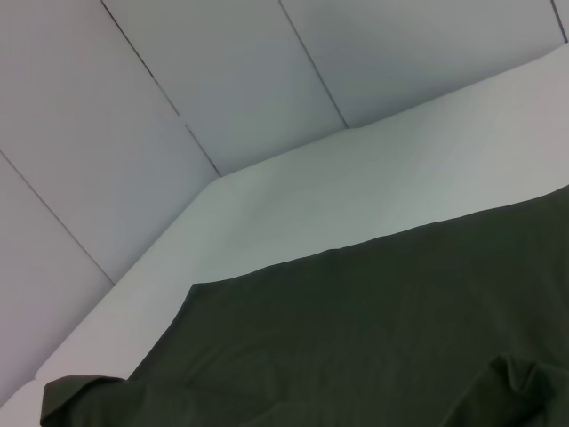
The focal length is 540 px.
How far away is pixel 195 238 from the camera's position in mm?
1003

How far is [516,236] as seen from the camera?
1.624 feet

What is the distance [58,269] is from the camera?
38.50 inches

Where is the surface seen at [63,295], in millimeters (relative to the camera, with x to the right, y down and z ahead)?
(-407, 146, 979)

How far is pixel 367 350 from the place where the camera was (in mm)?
476

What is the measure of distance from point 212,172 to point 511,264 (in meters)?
0.920

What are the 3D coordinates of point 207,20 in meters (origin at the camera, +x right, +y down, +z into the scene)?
(-0.157, -0.374, 1.042)

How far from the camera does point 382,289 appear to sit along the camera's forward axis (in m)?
0.541

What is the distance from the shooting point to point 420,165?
2.406 ft

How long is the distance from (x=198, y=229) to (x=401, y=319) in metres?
0.621

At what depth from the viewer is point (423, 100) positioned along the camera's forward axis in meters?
0.935

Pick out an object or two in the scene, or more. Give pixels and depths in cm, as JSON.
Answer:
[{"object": "walls", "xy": [179, 89], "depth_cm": 118.3}]

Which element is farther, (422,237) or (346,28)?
(346,28)

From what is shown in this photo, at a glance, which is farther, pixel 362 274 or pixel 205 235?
pixel 205 235

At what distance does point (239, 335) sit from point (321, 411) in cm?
19.6

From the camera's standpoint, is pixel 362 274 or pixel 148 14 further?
pixel 148 14

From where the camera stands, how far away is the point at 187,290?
82.3 centimetres

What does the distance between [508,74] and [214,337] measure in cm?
58.6
